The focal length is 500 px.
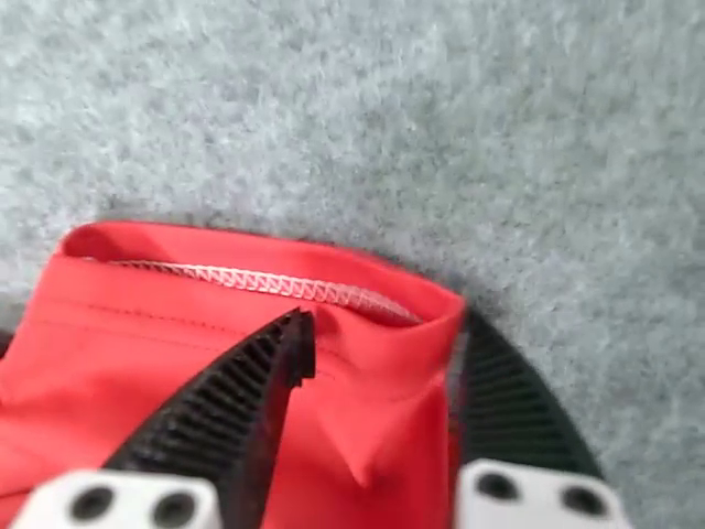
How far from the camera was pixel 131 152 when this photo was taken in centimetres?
12.4

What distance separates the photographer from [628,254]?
0.119m

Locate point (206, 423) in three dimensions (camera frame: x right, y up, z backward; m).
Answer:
(-0.025, -0.030, -0.090)

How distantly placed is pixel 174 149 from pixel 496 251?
3.22 inches

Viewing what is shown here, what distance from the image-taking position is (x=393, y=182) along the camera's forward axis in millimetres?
118

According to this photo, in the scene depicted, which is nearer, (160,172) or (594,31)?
(594,31)

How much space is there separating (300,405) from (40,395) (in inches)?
2.61

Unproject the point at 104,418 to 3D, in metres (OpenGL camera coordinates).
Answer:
(-0.062, -0.041, -0.128)

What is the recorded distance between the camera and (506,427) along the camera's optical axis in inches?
3.52

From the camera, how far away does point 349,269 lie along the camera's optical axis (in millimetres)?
121

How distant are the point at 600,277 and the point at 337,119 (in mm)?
73

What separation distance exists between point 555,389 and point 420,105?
81mm

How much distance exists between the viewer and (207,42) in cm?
11.2

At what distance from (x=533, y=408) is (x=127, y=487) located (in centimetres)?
7.0

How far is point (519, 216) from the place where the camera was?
118 mm

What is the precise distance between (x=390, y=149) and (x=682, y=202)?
0.221ft

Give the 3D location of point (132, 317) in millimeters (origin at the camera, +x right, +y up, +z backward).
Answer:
(-54, -15, -127)

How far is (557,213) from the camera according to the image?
11.7cm

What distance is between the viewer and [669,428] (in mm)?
132

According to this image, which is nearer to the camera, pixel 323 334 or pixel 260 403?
pixel 260 403

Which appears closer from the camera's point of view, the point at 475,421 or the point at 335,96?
the point at 475,421
